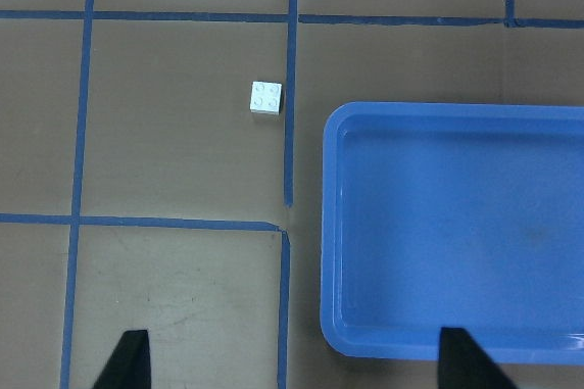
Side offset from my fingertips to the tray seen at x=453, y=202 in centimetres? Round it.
Right by 20 centimetres

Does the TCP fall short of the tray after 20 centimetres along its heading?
Yep

